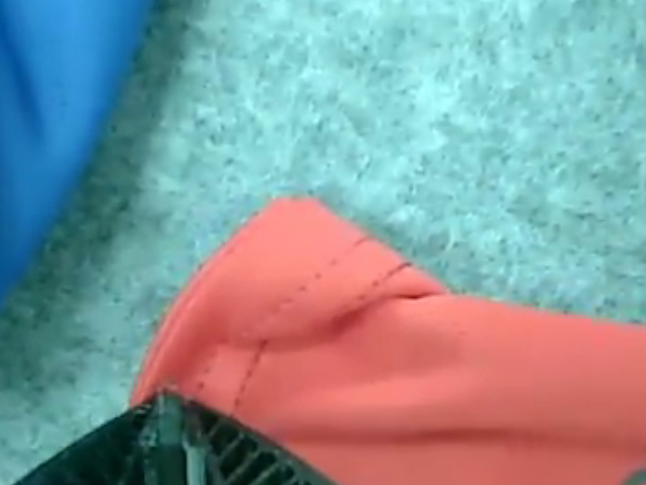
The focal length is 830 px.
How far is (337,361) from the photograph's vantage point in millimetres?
121

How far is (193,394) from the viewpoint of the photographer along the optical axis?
0.120 meters

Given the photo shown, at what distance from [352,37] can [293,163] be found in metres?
0.021

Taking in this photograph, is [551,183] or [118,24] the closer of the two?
[118,24]

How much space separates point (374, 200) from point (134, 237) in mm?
37

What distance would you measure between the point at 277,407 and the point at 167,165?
0.040 meters

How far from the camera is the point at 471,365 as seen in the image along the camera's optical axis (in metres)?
0.120

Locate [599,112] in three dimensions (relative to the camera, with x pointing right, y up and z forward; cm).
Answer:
(4.2, 2.0, 13.6)

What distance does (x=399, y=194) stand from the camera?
0.130 metres

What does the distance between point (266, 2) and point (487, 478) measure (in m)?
0.078

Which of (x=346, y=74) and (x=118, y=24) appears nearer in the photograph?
(x=118, y=24)

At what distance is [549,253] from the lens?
134 millimetres

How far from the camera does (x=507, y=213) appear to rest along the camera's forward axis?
0.133 m

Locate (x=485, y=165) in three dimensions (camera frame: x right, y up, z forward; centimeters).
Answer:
(2.5, 1.2, 13.3)

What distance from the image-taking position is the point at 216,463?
106mm

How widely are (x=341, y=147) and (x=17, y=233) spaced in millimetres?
51

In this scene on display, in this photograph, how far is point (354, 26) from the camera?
129mm

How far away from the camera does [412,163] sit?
0.131 meters

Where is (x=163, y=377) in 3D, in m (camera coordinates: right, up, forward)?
(-0.023, -0.020, 0.119)

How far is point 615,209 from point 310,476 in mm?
66
